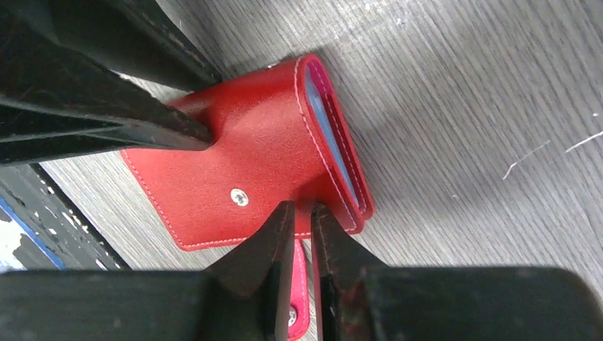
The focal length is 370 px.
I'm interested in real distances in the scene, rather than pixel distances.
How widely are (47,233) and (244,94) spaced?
23.4cm

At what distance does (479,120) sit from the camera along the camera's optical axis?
0.425 feet

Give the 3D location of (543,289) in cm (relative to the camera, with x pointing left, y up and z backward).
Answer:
(-2.1, -1.0, -3.2)

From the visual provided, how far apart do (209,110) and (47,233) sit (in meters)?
0.217

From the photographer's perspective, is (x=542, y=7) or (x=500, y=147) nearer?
(x=542, y=7)

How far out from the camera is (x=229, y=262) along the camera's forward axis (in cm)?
8.6

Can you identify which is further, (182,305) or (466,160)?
(466,160)

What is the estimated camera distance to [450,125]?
13.4 centimetres

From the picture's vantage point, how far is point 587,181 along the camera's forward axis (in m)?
0.126

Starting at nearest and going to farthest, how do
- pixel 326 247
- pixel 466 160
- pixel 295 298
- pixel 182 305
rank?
pixel 182 305
pixel 326 247
pixel 466 160
pixel 295 298

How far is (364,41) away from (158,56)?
74mm

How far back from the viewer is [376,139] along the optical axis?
14.8 centimetres

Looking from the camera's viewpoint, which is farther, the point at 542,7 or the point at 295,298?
the point at 295,298

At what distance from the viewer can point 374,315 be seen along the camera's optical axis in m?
0.035

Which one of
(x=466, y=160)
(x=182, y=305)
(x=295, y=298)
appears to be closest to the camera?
(x=182, y=305)

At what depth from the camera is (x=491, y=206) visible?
0.143 m

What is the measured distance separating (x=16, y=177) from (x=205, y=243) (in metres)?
0.166

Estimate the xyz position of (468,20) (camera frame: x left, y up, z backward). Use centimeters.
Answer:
(-5.3, 4.8, -11.7)

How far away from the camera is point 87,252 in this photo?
272 millimetres

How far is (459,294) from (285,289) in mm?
83

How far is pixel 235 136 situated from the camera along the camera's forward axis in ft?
0.484

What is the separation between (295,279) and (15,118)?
0.131 metres

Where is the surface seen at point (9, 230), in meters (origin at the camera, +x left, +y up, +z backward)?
(0.227, -0.047, -0.292)
